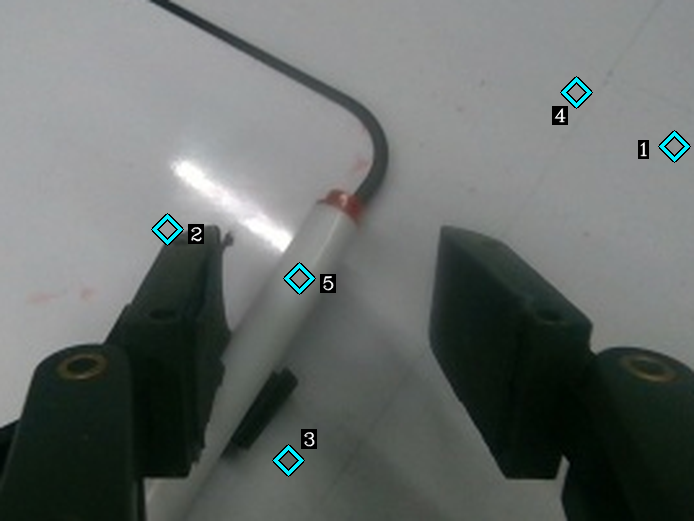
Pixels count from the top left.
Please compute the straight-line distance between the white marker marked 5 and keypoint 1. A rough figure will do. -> 10 cm
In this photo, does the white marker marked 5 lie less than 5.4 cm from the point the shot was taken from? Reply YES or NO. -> NO
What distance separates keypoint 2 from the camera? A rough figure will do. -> 12 cm
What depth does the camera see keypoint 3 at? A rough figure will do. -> 11 cm
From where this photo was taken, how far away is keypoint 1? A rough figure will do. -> 15 cm
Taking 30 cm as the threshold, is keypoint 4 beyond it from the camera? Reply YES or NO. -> NO
